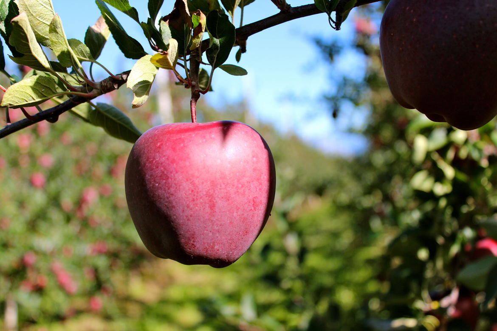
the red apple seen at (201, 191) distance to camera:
34 cm
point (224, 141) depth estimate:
35 cm
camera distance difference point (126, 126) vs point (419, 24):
6 cm
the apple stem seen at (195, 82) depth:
34 cm
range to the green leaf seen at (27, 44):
32 cm
